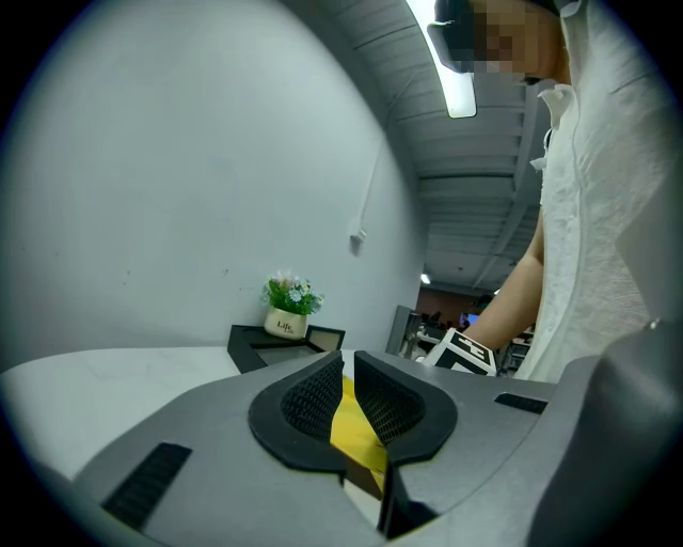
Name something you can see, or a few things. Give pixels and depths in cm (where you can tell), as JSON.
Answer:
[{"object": "small potted plant", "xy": [289, 299], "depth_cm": 43.2}, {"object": "pale grey wall", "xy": [159, 171]}]

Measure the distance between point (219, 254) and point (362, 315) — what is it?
87.3 cm

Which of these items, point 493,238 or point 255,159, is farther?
point 493,238

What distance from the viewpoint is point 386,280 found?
50.16 inches

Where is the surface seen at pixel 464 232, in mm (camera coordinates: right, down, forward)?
(2120, -724, 2424)

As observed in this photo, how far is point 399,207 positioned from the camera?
129.1cm

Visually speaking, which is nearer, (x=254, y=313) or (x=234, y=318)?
(x=234, y=318)

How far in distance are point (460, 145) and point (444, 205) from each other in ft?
3.43

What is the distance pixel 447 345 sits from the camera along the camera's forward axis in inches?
5.72

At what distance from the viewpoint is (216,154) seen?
0.30 meters

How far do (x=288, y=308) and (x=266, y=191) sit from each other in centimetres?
36.3

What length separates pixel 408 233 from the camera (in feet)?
5.12

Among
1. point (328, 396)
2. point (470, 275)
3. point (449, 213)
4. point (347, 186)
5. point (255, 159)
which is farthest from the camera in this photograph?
point (470, 275)

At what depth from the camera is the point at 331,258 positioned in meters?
0.72

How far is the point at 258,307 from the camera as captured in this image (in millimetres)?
480

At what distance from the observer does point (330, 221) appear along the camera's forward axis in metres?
0.68

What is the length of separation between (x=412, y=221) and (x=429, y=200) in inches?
31.68

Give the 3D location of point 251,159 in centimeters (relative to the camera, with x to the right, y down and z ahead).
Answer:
(-27.5, -33.5, 37.8)
